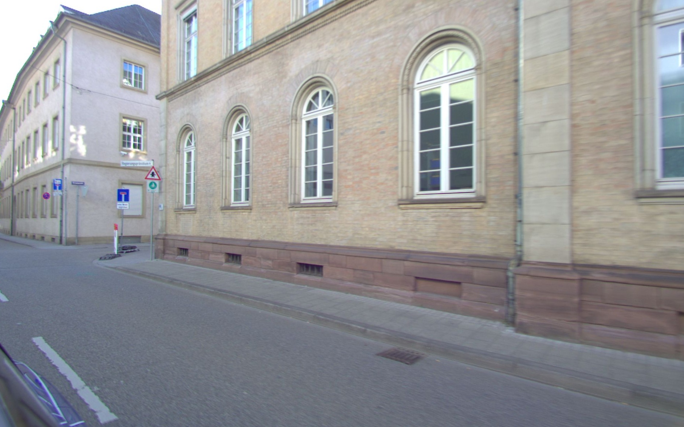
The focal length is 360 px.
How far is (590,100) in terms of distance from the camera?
14.8ft

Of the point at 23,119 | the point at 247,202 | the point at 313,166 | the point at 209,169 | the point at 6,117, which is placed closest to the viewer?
the point at 313,166

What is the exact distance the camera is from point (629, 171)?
4.30 m

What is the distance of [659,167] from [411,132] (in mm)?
3452

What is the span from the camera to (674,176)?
4236 mm

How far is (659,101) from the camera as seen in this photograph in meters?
4.17

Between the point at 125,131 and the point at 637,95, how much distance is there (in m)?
31.2

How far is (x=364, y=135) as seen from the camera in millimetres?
7183

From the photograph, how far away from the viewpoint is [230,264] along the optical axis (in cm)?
992

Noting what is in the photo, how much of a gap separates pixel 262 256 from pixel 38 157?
27.2 metres

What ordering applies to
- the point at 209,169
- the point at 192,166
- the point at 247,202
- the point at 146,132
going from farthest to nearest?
the point at 146,132
the point at 192,166
the point at 209,169
the point at 247,202

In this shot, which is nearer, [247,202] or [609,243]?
[609,243]

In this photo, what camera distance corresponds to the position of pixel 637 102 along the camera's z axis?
4.27 m

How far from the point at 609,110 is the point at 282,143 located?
6.40 meters

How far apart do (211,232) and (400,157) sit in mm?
6734

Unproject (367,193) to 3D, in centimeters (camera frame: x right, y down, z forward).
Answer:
(50, -38, 710)

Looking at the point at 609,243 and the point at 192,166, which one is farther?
the point at 192,166

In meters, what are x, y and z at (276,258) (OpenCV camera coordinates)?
(-1.59, 1.06, 8.76)

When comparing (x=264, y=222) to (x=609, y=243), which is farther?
(x=264, y=222)

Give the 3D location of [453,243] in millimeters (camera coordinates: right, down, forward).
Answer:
(1813, 477, 5933)

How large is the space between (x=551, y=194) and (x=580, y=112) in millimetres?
1050

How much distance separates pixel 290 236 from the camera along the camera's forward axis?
28.1ft

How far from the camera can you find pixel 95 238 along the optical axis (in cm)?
2200
